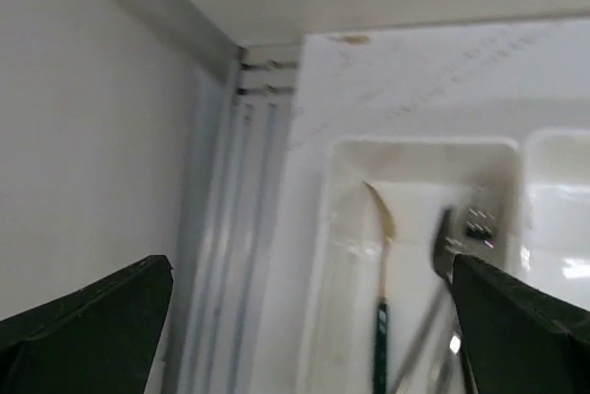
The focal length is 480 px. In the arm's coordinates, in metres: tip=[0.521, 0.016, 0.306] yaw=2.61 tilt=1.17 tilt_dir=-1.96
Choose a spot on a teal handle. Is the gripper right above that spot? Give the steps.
Teal handle: at (380, 322)
Where the gripper would land: (426, 309)
Offset right in the picture ≈ -0.038 m
Offset up in the picture ≈ -0.010 m
Picture right, in the arm's axes = (cos(yaw), sin(yaw)) = (cos(2.61), sin(2.61)) = (-0.862, 0.507)
Picture up, in the arm's axes = (-sin(yaw), cos(yaw)) = (-0.507, -0.862)
Move = offset right × picture right + offset up × picture up = -0.038 × (-0.862, 0.507) + (-0.010) × (-0.507, -0.862) = (0.038, -0.011) m
Goal = tip + move = (0.521, 0.016) + (0.038, -0.011) = (0.559, 0.005) m
Distance to move = √(0.038² + (-0.011)²) = 0.040 m
Lined up (within 0.02 m)? 0.040 ≥ 0.02, so no
